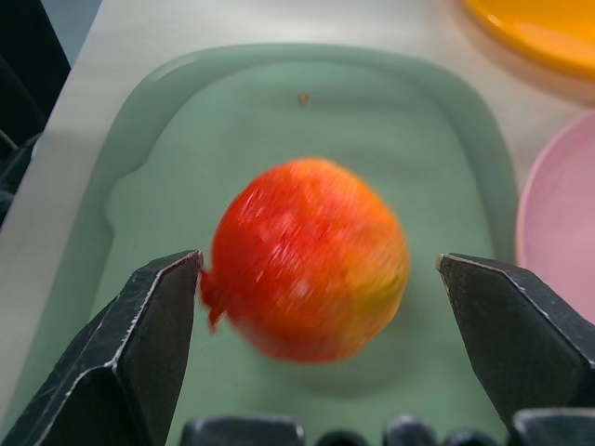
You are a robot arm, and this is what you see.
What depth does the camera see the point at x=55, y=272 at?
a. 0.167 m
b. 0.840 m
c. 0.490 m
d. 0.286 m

a.

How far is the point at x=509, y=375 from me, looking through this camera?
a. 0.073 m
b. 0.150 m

a.

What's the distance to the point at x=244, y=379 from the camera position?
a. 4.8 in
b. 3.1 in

a.

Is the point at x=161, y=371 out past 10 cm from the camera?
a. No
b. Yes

a.

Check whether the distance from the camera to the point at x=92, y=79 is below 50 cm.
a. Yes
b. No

a.

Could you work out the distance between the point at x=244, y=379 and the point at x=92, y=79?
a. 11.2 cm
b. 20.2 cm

b.

